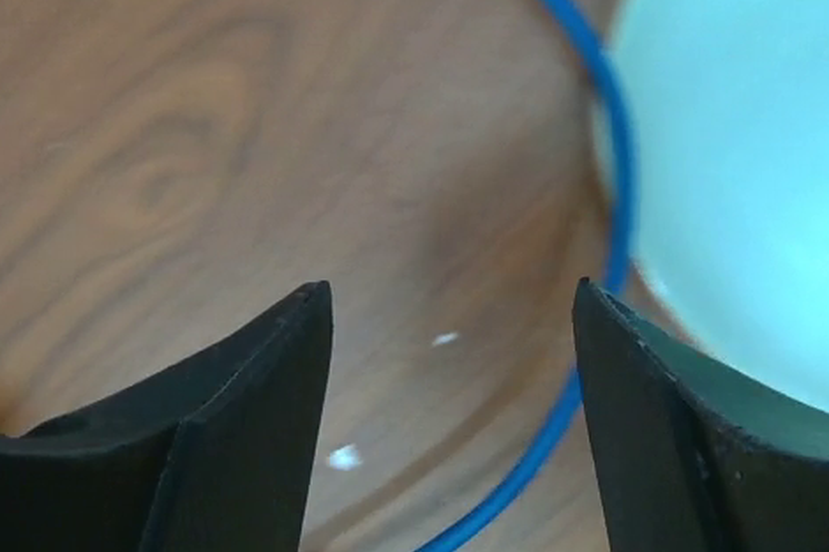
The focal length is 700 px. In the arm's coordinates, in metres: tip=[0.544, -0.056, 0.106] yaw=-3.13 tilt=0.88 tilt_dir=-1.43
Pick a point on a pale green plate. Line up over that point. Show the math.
Pale green plate: at (796, 170)
Going straight down, the gripper lands at: (492, 265)
Gap right in the image ≈ 0.091 m
Gap up in the image ≈ 0.030 m
Image right, in the arm's axes = (cos(yaw), sin(yaw)) = (cos(-3.13), sin(-3.13)) = (-1.000, -0.012)
Image up, in the arm's axes = (-sin(yaw), cos(yaw)) = (0.012, -1.000)
Move = gap right × image right + gap up × image up = 0.091 × (-1.000, -0.012) + 0.030 × (0.012, -1.000) = (-0.091, -0.031) m
Target = tip + move = (0.544, -0.056) + (-0.091, -0.031) = (0.453, -0.087) m
Distance to move = √((-0.091)² + (-0.031)²) = 0.096 m
Lined up before the move (within 0.02 m)? 0.096 ≥ 0.02, so no
